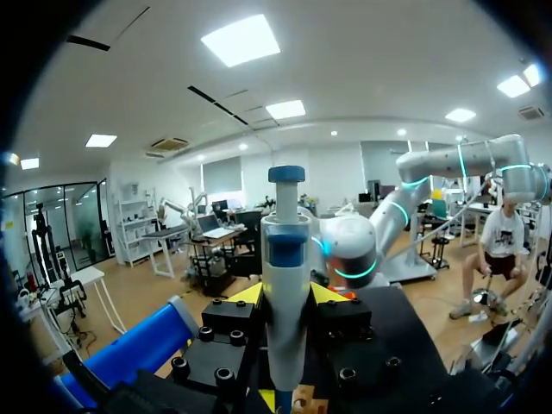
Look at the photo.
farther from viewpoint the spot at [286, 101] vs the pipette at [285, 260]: the spot at [286, 101]
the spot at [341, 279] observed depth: 1.2ft
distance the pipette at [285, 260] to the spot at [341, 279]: 1.1ft
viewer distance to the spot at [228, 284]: 7.7ft
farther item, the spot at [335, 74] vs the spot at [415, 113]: the spot at [415, 113]
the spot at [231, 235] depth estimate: 7.2ft
